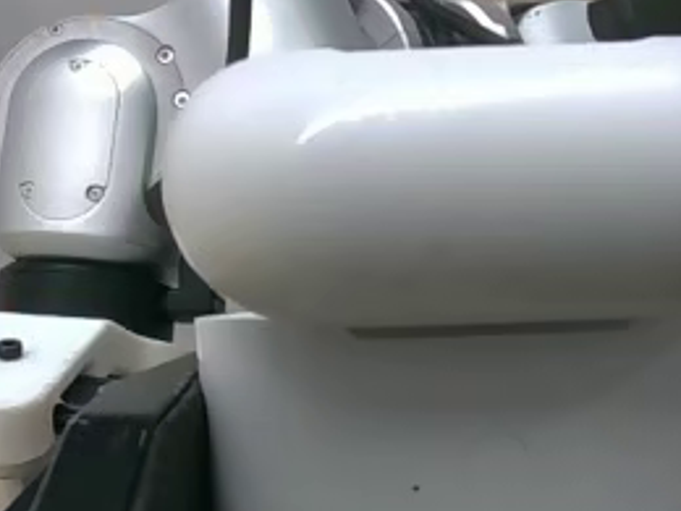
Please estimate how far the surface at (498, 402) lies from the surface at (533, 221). About 1.9 cm
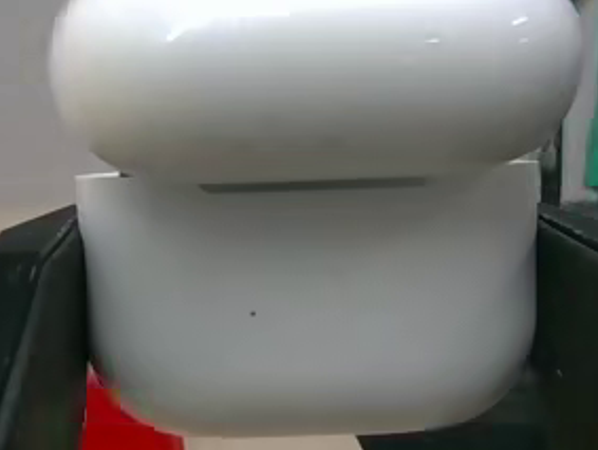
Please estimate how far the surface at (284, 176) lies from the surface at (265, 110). About 0.9 cm
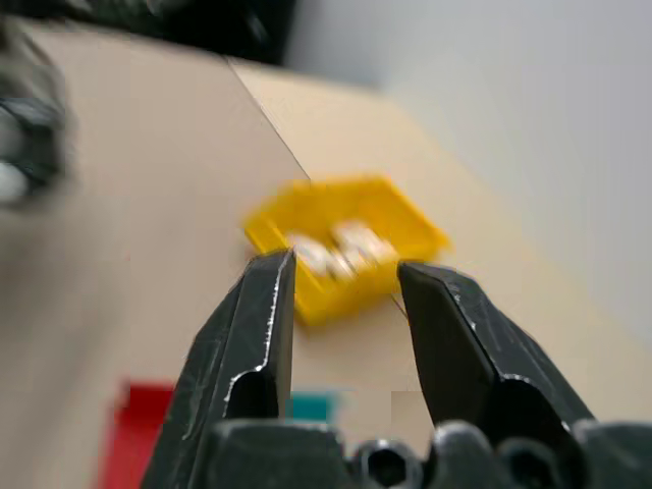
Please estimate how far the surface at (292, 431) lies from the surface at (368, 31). About 97.9 cm
